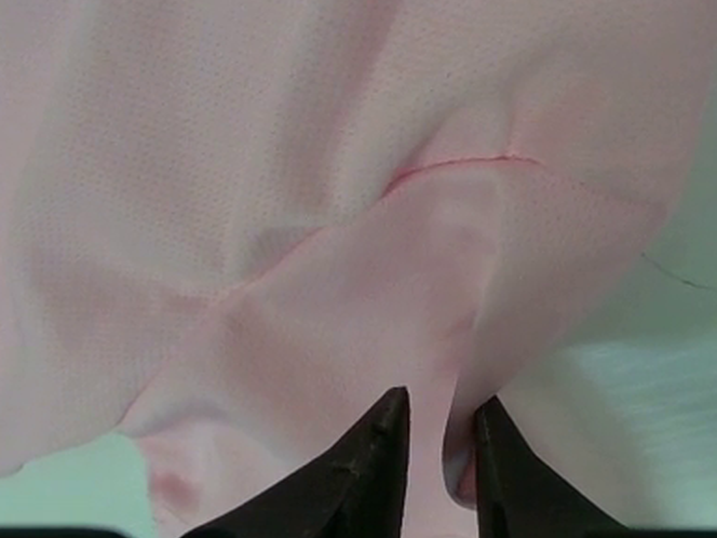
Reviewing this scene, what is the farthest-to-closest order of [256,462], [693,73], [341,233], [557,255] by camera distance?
[256,462], [341,233], [557,255], [693,73]

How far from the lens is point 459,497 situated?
0.158 m

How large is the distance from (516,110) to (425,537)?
0.397ft

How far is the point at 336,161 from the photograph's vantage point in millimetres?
147

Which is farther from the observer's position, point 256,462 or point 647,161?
point 256,462

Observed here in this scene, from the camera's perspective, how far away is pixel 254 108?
0.488 ft

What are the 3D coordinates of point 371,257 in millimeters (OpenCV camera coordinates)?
(3, -2, 154)

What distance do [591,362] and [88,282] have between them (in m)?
0.119

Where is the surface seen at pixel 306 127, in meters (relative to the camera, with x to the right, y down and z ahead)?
(-0.010, -0.027, 0.145)

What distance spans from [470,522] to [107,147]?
12.4 centimetres

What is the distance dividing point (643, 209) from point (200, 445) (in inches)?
5.40

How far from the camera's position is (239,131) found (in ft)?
0.502

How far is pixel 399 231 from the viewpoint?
14.9 centimetres

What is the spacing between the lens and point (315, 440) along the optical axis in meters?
0.182

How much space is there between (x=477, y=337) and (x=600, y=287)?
0.088 feet

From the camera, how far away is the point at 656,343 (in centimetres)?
13.6

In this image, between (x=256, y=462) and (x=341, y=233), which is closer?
(x=341, y=233)

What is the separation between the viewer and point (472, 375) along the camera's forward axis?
0.149 m

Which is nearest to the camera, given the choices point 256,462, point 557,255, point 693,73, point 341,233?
point 693,73

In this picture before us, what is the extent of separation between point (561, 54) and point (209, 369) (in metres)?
0.111

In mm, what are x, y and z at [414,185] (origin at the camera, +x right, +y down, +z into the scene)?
(11, -16, 143)

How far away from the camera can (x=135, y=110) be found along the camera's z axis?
0.526ft

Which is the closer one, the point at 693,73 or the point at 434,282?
the point at 693,73
